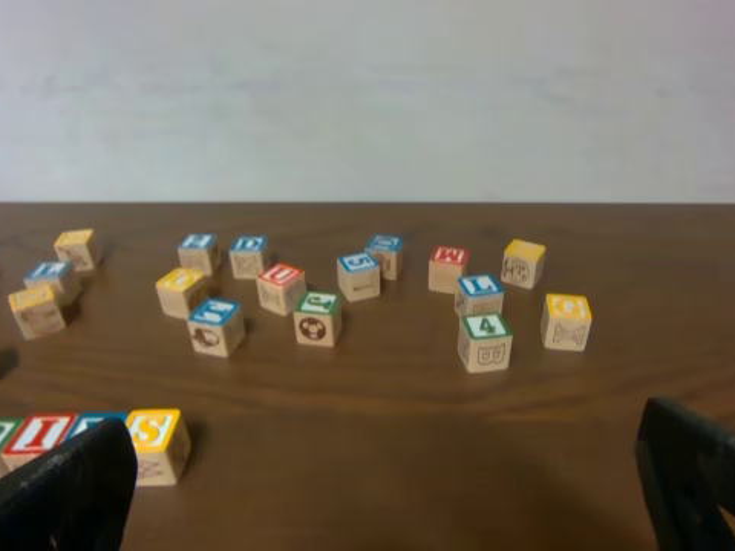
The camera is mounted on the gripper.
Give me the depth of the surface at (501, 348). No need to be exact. The surface at (501, 348) sits about 14 inches away.
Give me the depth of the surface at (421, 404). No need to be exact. The surface at (421, 404) sits about 13 inches away.
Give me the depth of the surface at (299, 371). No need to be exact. The surface at (299, 371) sits about 14 inches away.
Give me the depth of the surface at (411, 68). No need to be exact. The surface at (411, 68) sits about 21 inches away.
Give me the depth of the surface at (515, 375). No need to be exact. The surface at (515, 375) sits about 14 inches away.
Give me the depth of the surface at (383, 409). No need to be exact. The surface at (383, 409) sits about 13 inches away.
